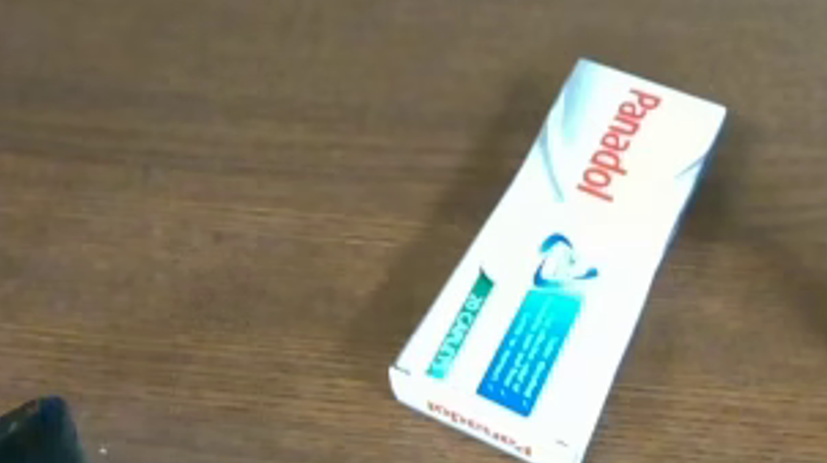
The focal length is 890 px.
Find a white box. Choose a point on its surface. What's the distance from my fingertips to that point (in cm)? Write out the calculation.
Where the fingertips would meet: at (514, 442), depth: about 9.5 cm
White box: at (505, 368), depth: about 21.6 cm
Ahead = object depth - fingertip depth = 21.6 - 9.5 = 12.1 cm
Right of the fingertips: about -0.3 cm
Down from the fingertips: about 2.5 cm
Straight-line distance = sqrt(ahead^2 + right^2 + down^2) = sqrt(12.1^2 + (-0.3)^2 + 2.5^2) = 12.4 cm
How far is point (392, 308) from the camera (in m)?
0.26
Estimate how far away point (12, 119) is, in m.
0.30
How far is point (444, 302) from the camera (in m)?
0.23
